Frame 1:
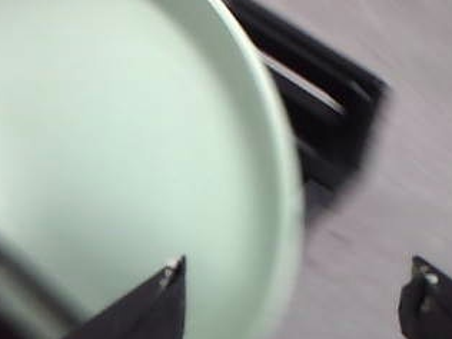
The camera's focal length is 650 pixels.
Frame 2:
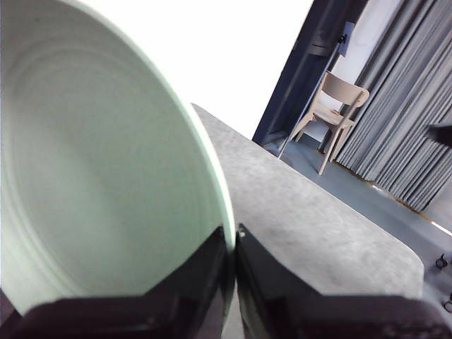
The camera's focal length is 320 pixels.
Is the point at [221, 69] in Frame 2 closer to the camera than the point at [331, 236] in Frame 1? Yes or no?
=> No.
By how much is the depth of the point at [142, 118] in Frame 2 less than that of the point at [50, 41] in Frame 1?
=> 16.3 cm.
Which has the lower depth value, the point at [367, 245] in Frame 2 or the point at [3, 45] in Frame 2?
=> The point at [3, 45] in Frame 2.
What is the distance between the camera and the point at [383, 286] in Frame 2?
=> 61.5 cm.
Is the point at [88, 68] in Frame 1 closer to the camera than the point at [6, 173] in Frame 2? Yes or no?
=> No.
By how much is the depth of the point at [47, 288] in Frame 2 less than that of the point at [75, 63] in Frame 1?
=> 10.6 cm.
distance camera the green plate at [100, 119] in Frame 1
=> 30.5 cm.
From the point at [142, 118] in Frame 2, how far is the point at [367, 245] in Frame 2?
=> 69.7 cm.
